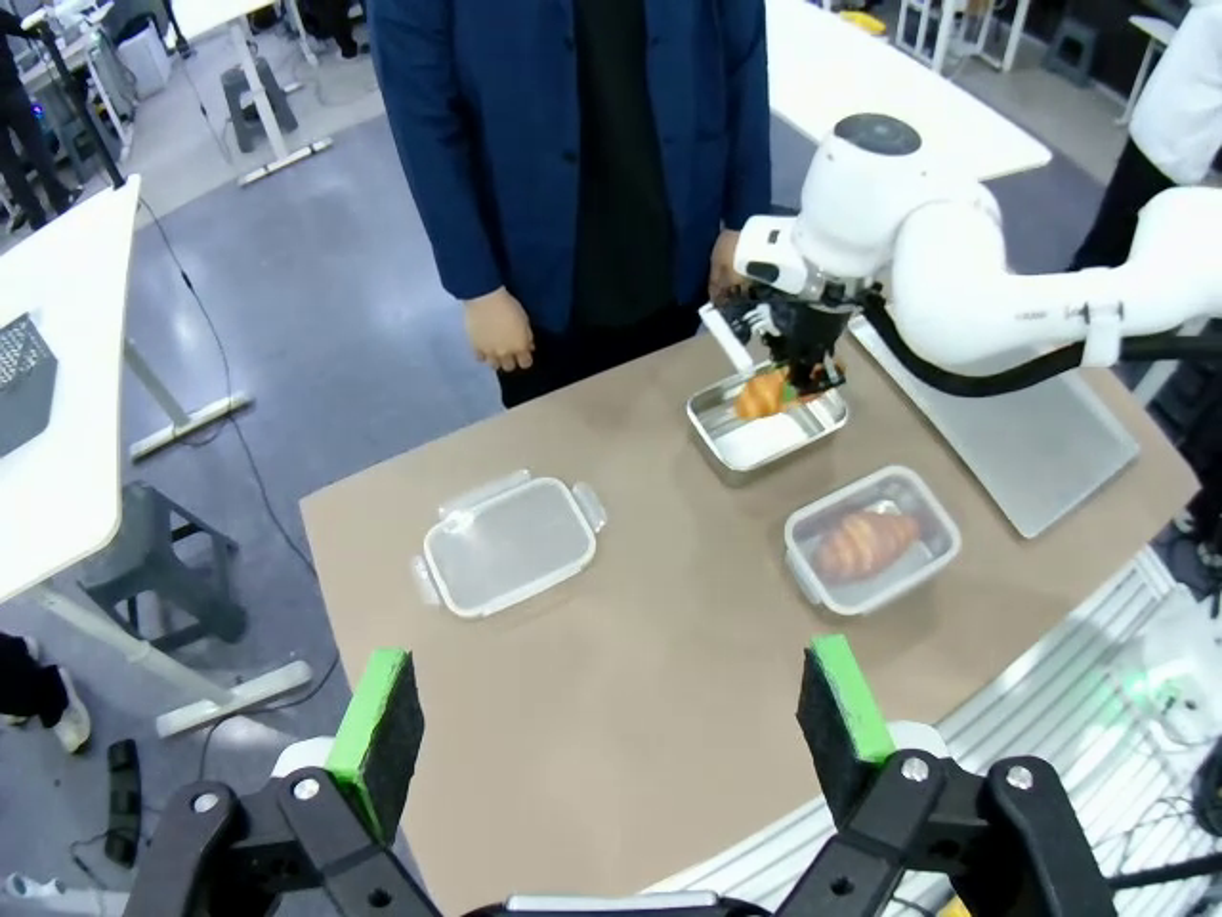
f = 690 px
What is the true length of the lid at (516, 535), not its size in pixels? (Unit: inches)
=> 8.6
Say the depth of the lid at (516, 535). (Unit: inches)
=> 31.6
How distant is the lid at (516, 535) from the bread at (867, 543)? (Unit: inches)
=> 16.1
